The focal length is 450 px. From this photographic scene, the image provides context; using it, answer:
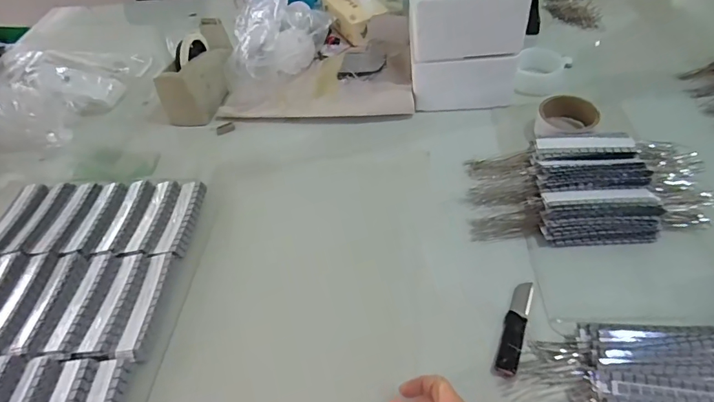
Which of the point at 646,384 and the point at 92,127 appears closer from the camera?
the point at 646,384

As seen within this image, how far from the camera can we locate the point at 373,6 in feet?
2.890

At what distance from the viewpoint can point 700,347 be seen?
44.7 cm

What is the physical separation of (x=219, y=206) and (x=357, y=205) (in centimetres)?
20.9

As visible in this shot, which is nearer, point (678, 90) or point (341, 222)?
point (341, 222)

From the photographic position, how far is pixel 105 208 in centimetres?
66.4

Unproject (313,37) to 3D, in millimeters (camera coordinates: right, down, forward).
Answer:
(-86, -321, 853)

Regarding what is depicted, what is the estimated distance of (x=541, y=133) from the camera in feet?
2.203

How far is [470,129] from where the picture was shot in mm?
714

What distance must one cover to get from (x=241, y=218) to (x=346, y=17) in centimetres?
48.1

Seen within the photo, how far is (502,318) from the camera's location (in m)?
0.520

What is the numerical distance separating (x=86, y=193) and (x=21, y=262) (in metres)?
0.126

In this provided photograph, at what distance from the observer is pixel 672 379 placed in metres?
0.440

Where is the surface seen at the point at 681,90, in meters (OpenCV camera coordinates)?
(0.551, -0.188, 0.739)

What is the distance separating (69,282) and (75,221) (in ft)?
0.364

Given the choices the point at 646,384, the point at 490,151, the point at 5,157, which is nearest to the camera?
the point at 646,384

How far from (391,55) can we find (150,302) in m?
0.630

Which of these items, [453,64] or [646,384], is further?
[453,64]

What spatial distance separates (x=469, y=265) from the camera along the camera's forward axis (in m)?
0.572

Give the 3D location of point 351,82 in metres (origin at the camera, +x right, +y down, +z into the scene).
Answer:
(-0.009, -0.216, 0.793)

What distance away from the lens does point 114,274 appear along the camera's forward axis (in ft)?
1.933

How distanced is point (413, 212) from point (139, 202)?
405mm

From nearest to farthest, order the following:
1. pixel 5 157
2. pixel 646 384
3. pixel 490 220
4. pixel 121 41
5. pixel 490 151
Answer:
pixel 646 384 < pixel 490 220 < pixel 490 151 < pixel 5 157 < pixel 121 41
